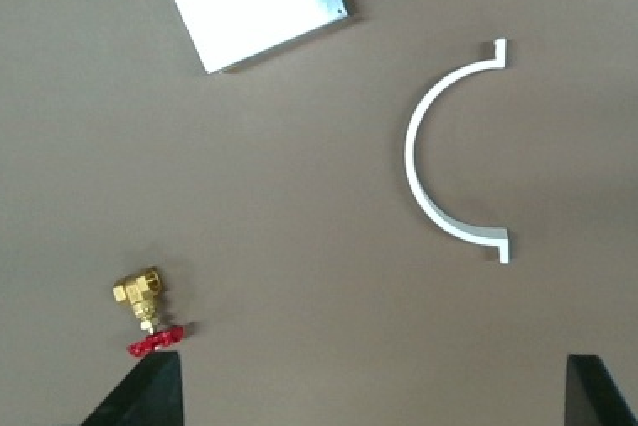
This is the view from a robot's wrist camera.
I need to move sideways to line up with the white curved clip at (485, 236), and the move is seven centimetres right.
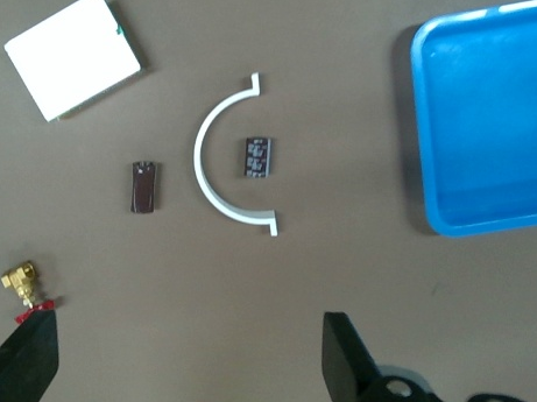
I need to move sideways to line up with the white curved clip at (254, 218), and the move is five centimetres right.
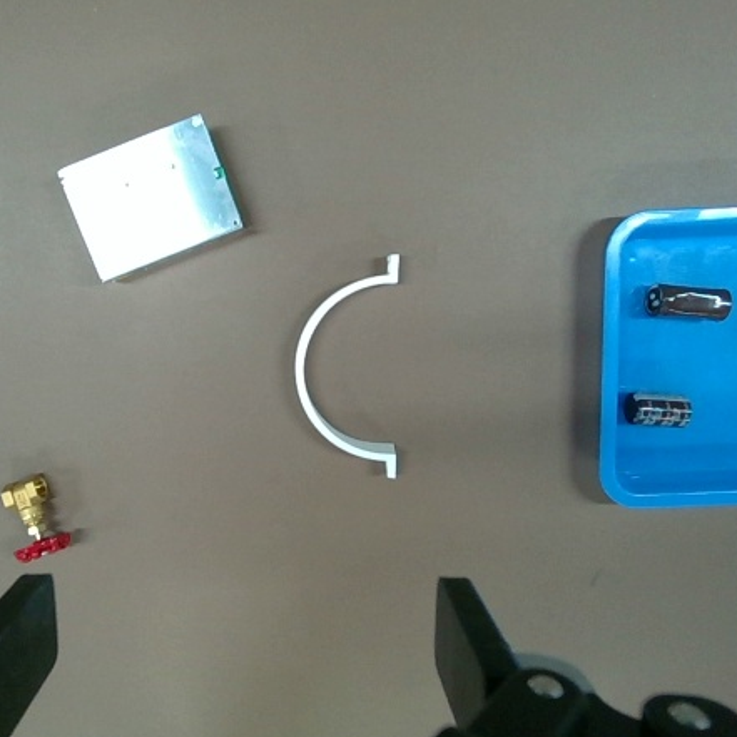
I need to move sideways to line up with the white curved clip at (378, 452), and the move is nine centimetres right.
